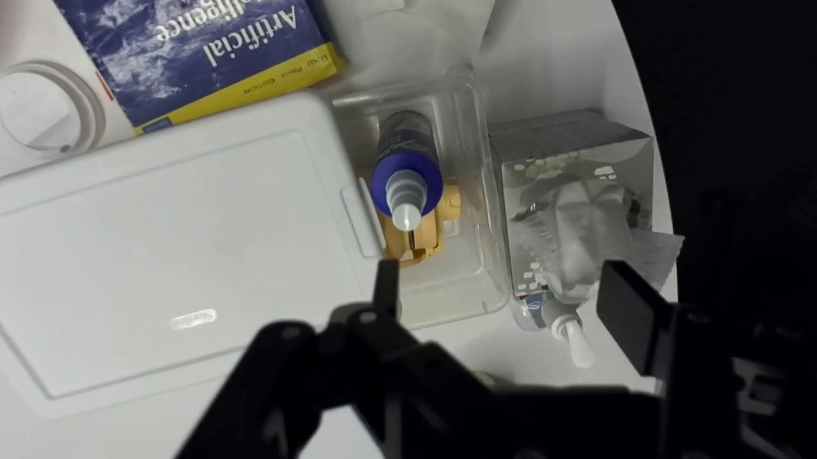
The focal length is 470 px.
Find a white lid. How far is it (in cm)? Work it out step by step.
Position in the image: (188, 236)
Edges: (142, 136), (212, 377)
Apparent size = sqrt((212 - 142)^2 + (377 - 136)^2) = 251 px
Actual size: about 19.9 cm
Depth = focal length * actual size / apparent size = 470 * 19.9 / 251 = 37.3 cm
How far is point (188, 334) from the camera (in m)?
0.38
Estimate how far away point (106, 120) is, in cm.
42.7
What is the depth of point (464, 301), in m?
0.43
